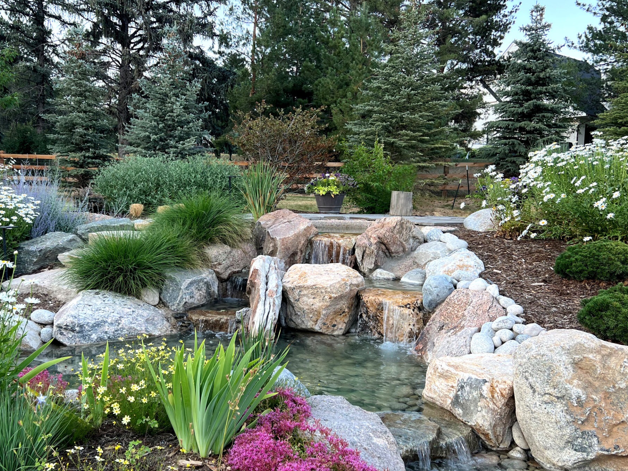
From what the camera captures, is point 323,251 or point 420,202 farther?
point 420,202

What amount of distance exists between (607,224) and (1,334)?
6.60 metres

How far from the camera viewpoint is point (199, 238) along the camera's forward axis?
300 inches

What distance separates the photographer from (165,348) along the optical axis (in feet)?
18.0

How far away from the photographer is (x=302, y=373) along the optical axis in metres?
5.04

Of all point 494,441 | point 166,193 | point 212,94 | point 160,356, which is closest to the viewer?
point 160,356

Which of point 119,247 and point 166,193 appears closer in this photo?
point 119,247

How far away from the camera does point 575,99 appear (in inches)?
777

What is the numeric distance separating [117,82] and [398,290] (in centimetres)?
1894

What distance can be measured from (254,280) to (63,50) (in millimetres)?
18677

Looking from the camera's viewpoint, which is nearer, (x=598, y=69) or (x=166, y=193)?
(x=166, y=193)

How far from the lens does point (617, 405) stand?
11.3 ft

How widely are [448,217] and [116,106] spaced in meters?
15.3

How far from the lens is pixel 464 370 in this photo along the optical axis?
4.21m

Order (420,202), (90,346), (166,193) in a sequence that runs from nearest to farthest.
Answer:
(90,346) < (166,193) < (420,202)

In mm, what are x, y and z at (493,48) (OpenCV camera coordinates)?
(7403, -7742, 22401)

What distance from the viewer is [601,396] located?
3471 mm

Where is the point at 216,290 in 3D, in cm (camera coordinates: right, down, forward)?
(-140, 79, 729)

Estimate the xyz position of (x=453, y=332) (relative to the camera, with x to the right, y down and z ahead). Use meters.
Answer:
(1.44, 1.02, 5.49)

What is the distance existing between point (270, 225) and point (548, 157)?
14.0 feet

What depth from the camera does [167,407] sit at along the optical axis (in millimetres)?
2541

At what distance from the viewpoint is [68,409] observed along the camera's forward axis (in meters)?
2.54

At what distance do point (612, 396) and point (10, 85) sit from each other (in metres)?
24.9
